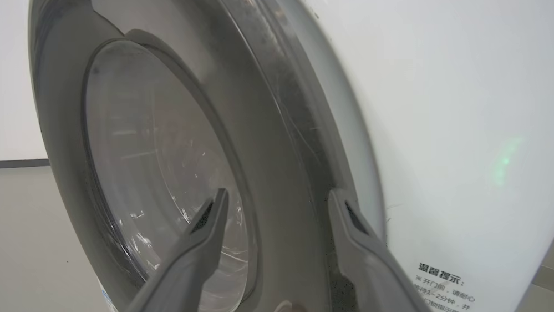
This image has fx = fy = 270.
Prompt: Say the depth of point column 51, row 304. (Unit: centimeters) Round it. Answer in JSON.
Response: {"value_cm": 65}

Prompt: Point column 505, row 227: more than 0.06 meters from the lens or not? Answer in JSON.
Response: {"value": true}

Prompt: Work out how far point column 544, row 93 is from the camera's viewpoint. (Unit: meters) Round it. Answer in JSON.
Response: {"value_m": 0.09}

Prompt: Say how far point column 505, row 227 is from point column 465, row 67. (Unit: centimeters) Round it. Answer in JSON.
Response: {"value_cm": 7}

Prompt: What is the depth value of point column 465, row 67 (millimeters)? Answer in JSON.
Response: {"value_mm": 103}

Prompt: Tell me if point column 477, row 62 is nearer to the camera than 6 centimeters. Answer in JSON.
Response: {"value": false}

